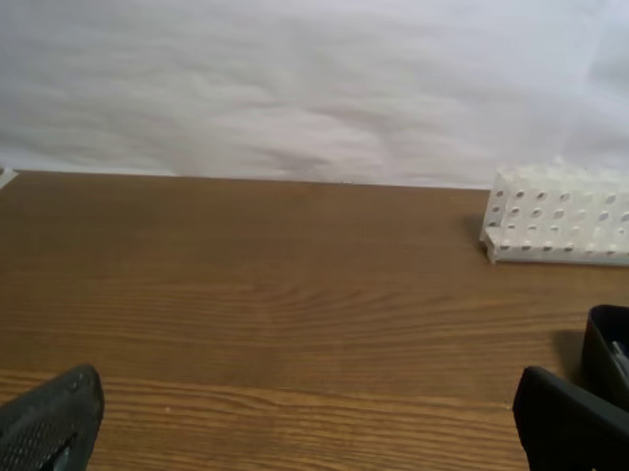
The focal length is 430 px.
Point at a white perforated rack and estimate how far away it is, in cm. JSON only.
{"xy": [569, 215], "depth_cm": 43.3}
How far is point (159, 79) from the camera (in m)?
0.584
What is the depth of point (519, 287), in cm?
41.9
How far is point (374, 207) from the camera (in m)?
0.568
